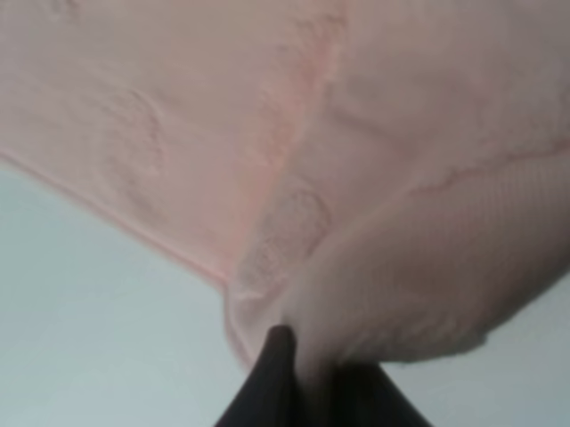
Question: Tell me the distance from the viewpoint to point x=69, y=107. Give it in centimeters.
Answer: 19.4

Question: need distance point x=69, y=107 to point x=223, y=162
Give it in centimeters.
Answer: 5.9

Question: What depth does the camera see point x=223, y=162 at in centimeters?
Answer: 18.9

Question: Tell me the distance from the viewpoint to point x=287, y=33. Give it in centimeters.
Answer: 17.7

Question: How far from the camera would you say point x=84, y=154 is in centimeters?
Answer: 19.4

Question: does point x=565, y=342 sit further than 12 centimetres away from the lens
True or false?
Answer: True

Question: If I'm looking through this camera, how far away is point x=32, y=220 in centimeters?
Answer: 20.2

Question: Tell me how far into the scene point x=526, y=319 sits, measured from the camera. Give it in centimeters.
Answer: 17.8

